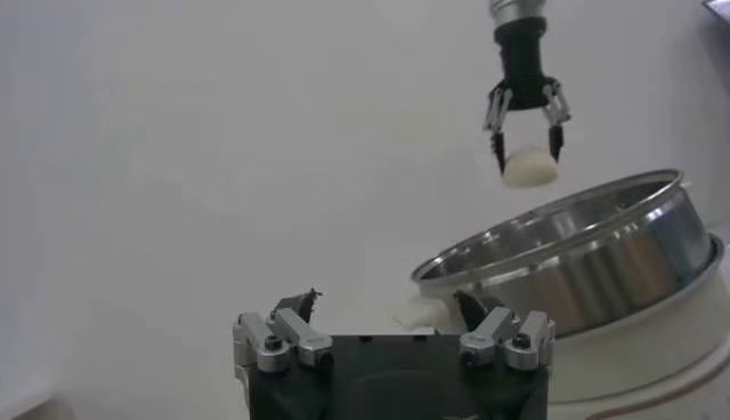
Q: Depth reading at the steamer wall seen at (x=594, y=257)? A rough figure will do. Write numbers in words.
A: Twenty-nine centimetres
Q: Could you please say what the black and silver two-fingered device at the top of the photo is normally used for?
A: Gripping and moving objects
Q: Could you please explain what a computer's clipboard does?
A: It temporarily holds copied or cut content so that it can be pasted elsewhere.
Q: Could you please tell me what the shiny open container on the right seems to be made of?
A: Shiny metal, likely stainless steel
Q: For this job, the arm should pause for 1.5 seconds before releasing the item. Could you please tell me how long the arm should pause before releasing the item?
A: 1.5 seconds
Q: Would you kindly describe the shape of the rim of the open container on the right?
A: The rim is round, and it looks like an oval from this angle.
